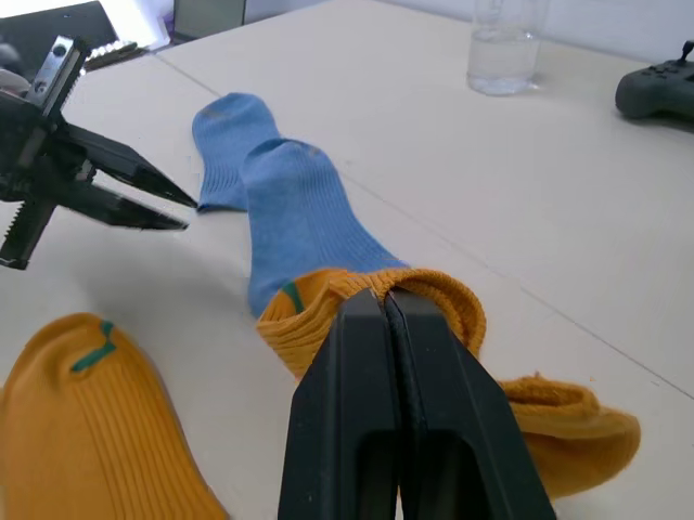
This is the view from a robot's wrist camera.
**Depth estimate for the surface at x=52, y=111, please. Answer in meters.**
0.199 meters

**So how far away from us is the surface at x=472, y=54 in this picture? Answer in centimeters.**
45.5 centimeters

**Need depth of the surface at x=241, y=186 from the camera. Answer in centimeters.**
34.3 centimeters

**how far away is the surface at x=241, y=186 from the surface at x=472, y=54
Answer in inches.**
11.7 inches

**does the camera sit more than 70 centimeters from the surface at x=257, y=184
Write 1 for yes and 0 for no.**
0

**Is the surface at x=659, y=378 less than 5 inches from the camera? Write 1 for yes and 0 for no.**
0

